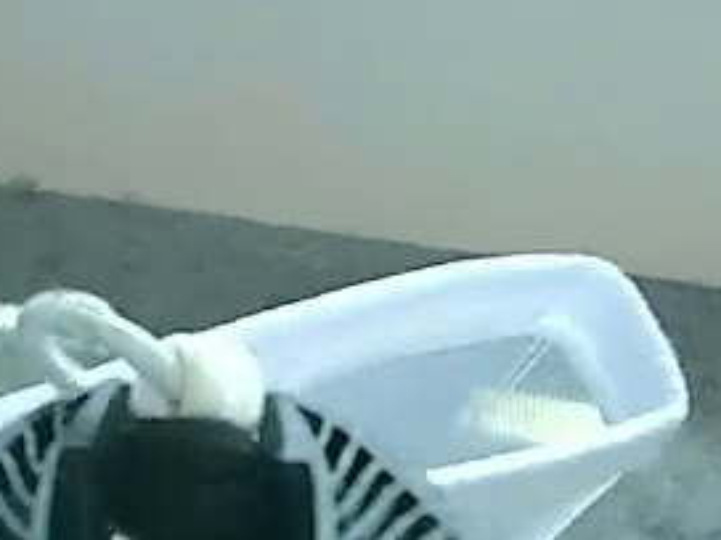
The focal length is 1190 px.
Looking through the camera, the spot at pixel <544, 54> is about 0.499 m away.
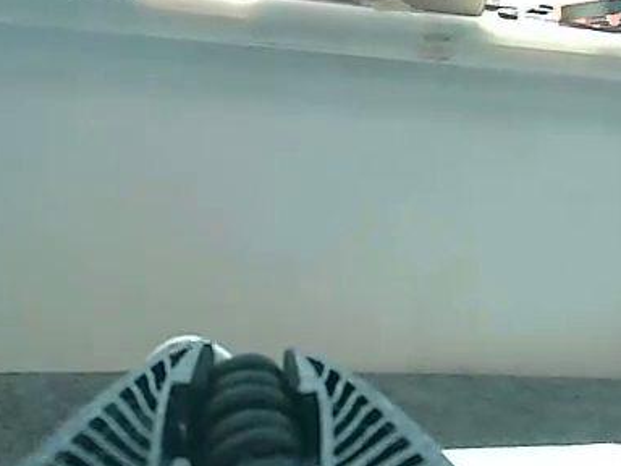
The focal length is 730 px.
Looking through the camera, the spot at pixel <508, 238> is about 0.338 m away.
